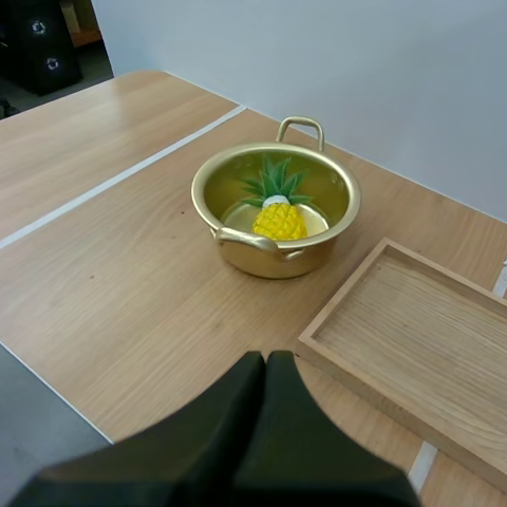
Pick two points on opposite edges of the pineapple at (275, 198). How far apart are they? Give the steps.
Physical span: about 7.6 cm
Edge pixels: (245, 198), (310, 198)
Span in the image = 310 - 245 = 65 px
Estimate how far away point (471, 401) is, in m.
0.34
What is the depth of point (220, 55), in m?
0.62
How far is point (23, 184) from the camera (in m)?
0.48
